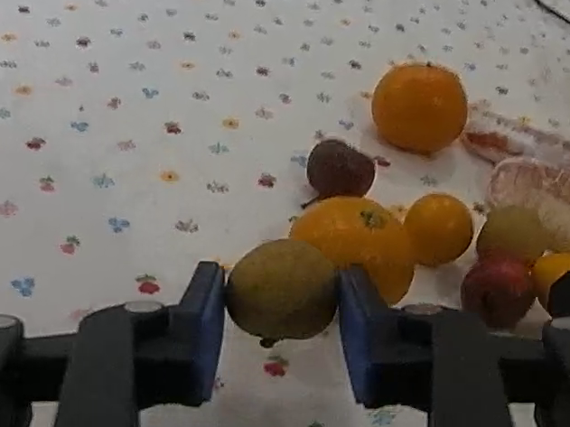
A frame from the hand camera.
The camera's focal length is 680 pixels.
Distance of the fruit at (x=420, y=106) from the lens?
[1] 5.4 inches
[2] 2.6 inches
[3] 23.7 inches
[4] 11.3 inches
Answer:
[4]
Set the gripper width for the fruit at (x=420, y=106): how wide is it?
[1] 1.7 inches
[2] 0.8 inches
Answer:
[1]
